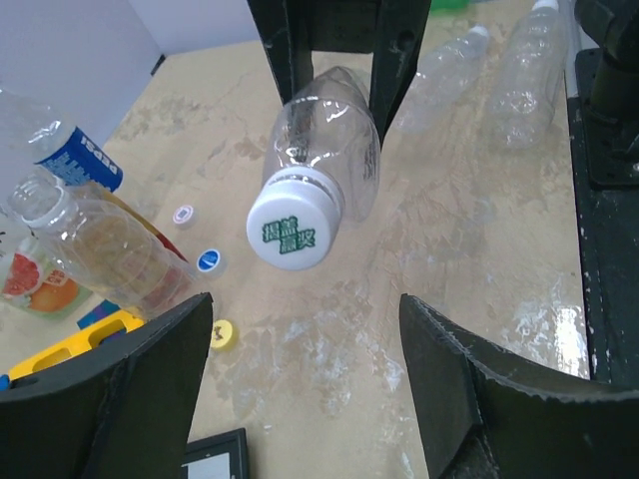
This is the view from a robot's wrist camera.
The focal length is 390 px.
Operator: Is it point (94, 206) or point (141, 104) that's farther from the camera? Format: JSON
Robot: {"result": "point (141, 104)"}
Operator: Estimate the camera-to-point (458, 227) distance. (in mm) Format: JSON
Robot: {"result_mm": 377}
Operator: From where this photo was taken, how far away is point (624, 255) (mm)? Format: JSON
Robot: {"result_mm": 312}
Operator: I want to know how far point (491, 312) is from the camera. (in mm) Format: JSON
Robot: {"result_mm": 323}
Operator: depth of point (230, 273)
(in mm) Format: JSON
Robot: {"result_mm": 430}
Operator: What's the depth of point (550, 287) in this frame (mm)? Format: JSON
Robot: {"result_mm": 320}
